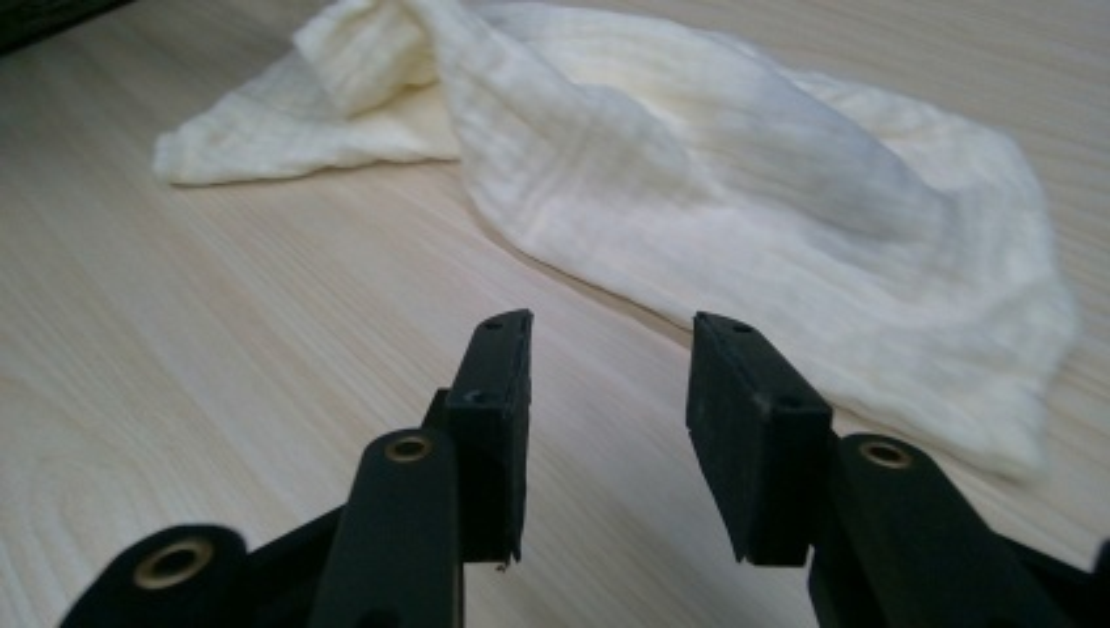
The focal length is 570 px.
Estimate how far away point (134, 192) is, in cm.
21.3
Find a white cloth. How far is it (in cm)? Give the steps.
Pixel: (750, 189)
Edge pixels: (292, 52), (1075, 327)
Apparent size = √((1075 − 292)² + (327 − 52)²) = 830 px
Real size ≈ 31.1 cm
Distance = focal length × real size ÷ apparent size = 570 × 31.1 ÷ 830 = 21.4 cm
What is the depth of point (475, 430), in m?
0.07
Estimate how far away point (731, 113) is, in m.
0.19
